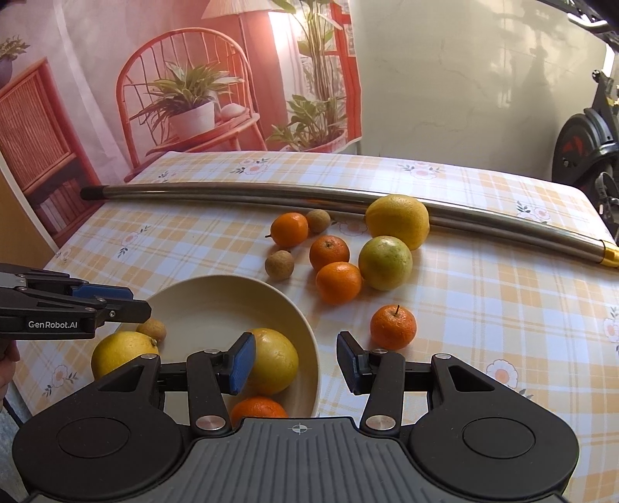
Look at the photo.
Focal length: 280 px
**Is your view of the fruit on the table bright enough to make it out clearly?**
Yes, the scene is well lit and the fruit is clearly visible.

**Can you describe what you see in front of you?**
A table with a checked floral cloth holds assorted fruit, some of it in a cream dish, with a long metal pole lying behind and a black gripper in the foreground.

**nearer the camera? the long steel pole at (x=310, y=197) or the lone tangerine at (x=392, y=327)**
The lone tangerine

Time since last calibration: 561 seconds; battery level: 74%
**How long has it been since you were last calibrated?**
It has been 561 seconds since my last calibration.

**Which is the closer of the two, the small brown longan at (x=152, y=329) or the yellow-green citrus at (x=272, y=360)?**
The yellow-green citrus

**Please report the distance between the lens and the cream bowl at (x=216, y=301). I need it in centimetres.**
26.1 cm

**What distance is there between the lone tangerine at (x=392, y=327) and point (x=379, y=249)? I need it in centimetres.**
6.8 cm

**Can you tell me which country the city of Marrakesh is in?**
Morocco

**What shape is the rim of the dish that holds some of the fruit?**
Round

